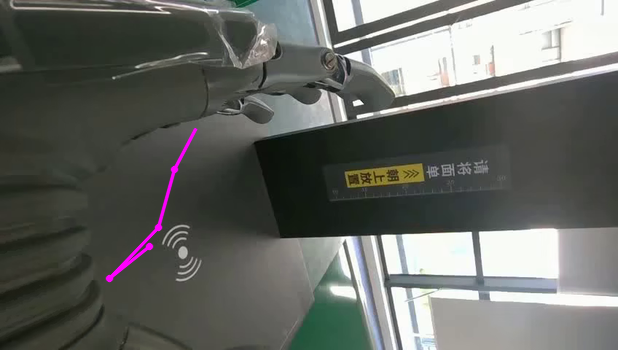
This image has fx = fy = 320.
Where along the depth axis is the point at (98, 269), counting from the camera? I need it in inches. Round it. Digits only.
9
